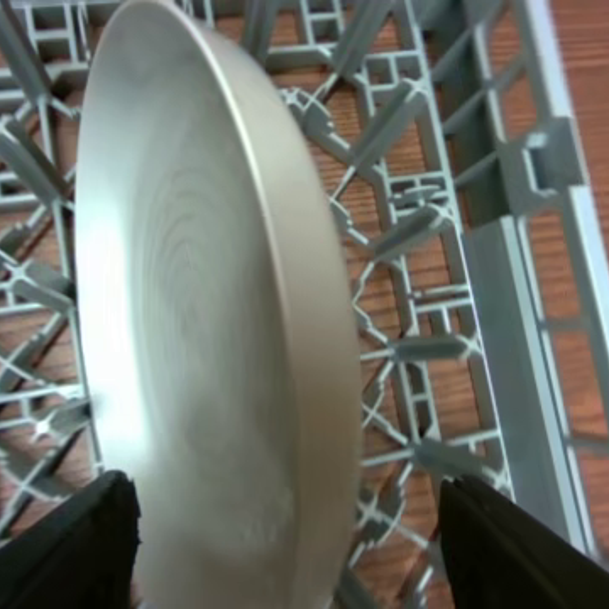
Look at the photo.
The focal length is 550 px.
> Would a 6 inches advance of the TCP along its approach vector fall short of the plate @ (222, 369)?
no
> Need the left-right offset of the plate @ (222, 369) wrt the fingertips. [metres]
0.020 left
